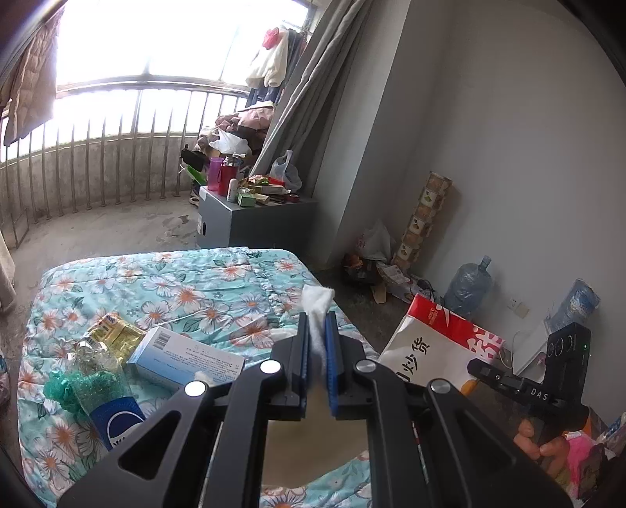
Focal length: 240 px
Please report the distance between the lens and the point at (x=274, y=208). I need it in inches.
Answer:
Maybe 43.0 inches.
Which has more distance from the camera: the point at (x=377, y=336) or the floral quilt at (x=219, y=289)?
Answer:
Probably the point at (x=377, y=336).
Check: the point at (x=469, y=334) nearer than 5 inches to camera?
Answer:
No.
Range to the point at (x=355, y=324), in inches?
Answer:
The point at (x=355, y=324) sits about 45.3 inches away.
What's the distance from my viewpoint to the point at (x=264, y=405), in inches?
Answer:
About 2.4 inches.
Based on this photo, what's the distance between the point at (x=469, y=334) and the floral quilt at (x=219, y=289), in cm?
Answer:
Straight line: 38.8 centimetres.
